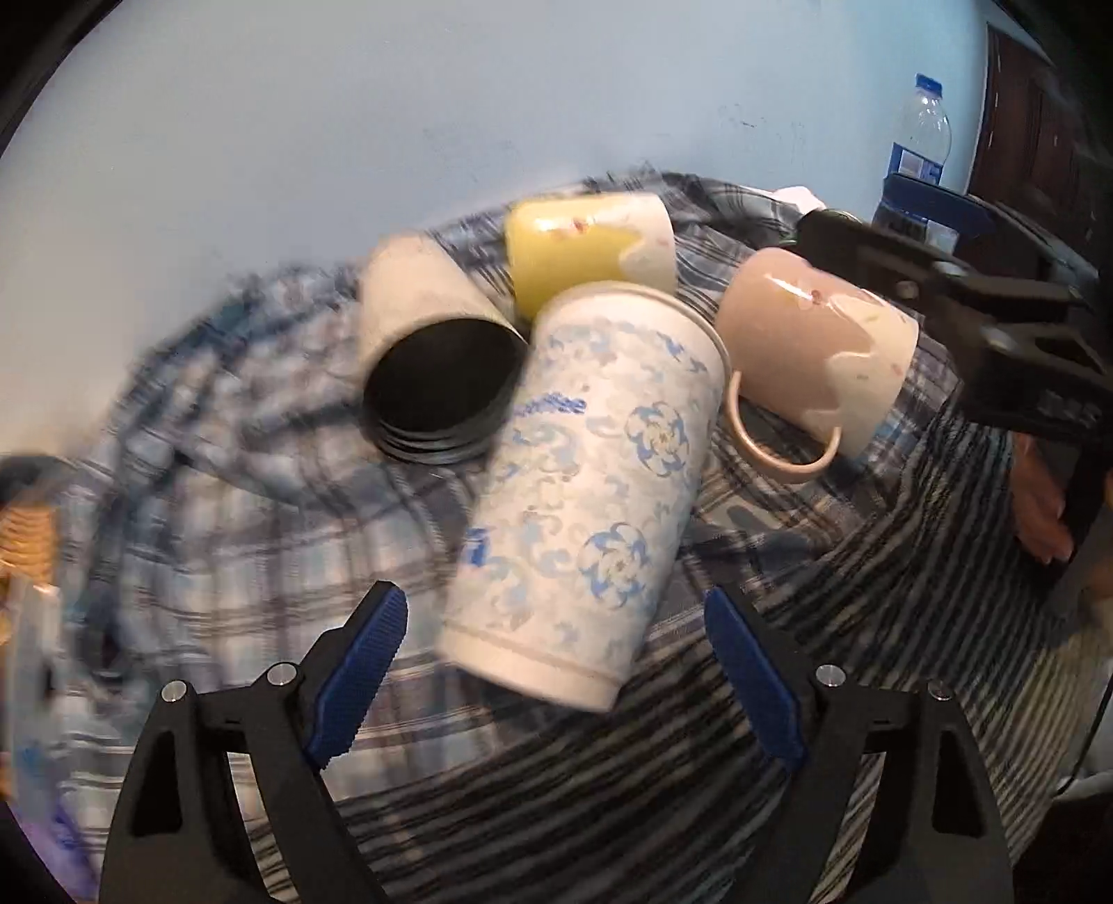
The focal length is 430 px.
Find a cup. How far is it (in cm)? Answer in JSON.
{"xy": [600, 450], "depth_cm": 12.2}
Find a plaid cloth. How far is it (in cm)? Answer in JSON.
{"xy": [229, 516], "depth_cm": 21.0}
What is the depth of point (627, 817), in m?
0.101
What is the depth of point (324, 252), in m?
0.357
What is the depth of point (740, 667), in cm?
8.2
